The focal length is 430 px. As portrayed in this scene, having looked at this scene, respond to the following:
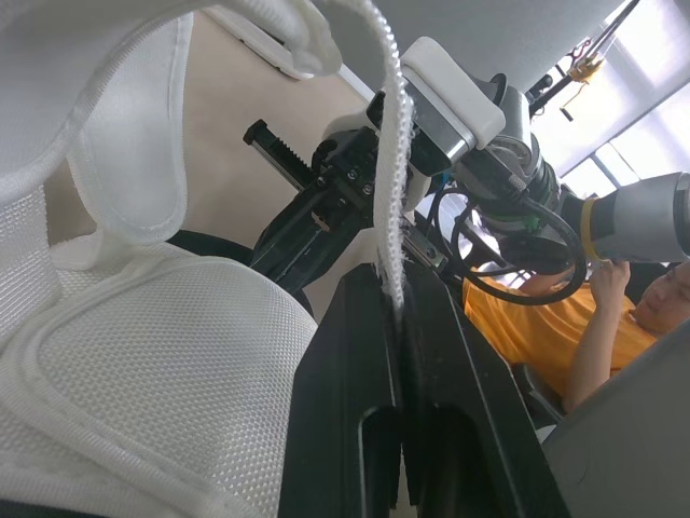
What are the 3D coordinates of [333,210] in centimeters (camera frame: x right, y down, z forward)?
(-0.6, -2.2, 20.4)

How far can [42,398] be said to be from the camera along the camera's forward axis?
8.5 cm

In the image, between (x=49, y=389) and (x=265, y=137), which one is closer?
(x=49, y=389)

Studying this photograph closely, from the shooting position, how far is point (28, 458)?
0.08m

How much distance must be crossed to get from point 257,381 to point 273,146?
142 millimetres

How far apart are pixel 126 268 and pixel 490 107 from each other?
0.449 feet

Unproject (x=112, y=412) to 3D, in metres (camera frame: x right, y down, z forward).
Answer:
(-0.049, 0.032, 0.087)

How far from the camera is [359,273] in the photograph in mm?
77

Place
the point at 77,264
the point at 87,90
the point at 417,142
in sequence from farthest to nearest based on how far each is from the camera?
the point at 417,142 → the point at 77,264 → the point at 87,90

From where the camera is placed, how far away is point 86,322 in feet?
0.32

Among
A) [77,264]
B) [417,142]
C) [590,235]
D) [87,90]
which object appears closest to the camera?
[87,90]

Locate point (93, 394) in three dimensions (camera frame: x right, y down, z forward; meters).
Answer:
(-0.054, 0.029, 0.089)

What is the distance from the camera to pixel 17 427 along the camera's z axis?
8.2cm

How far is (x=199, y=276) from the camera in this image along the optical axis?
14.4cm

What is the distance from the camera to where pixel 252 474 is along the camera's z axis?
9.1 centimetres

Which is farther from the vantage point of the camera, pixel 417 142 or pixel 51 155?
pixel 417 142

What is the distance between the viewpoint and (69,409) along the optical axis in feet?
0.28

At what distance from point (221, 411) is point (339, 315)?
48mm

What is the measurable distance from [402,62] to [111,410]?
143 mm

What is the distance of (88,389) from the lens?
0.09m

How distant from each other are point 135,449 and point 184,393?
0.02m

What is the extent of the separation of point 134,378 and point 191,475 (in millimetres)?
25

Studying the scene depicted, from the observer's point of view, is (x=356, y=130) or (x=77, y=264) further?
(x=356, y=130)
